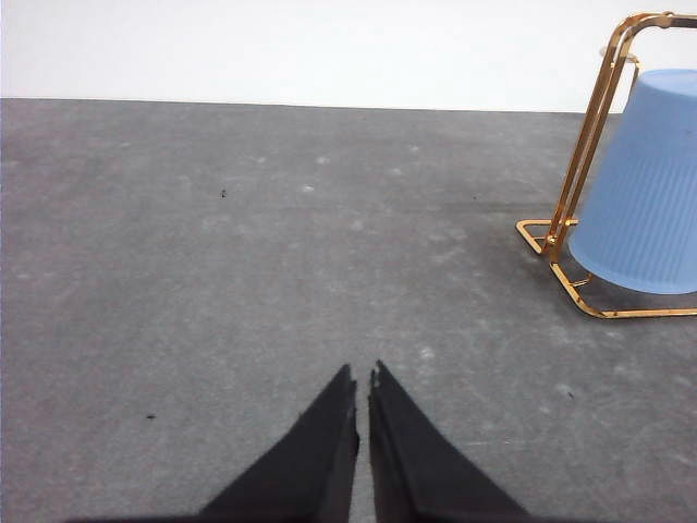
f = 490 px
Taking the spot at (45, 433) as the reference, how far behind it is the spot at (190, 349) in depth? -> 5.2 centimeters
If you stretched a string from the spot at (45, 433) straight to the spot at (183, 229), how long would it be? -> 19.5 centimeters
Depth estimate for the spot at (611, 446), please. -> 24.7 centimeters
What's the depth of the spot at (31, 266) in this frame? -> 34.4 centimeters
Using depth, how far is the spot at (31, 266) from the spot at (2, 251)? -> 3.5 centimeters
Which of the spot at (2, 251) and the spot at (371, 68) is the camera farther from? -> The spot at (371, 68)
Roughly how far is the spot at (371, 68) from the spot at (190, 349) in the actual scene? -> 51.1 centimeters
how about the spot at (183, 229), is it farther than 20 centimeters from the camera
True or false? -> True
